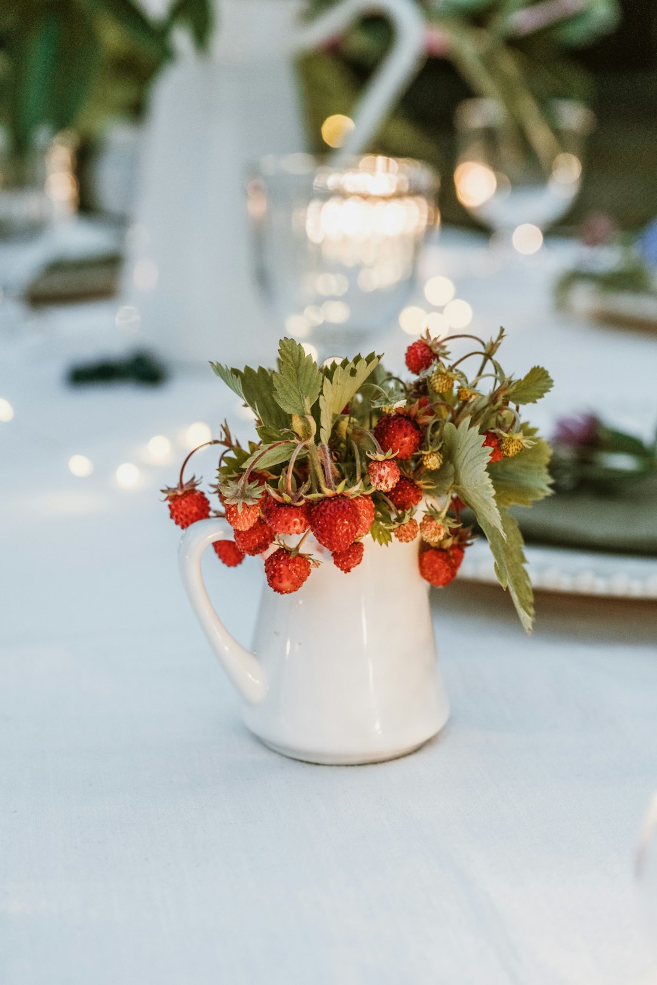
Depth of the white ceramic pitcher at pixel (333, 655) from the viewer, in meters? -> Its depth is about 0.570 meters.
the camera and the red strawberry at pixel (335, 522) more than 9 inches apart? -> yep
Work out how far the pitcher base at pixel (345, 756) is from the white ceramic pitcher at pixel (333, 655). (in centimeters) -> About 3.7 centimeters.
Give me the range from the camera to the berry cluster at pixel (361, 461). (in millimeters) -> It's 554 millimeters away.
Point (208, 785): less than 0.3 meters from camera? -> nope
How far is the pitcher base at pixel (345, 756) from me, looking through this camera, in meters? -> Somewhere near 0.572 meters.
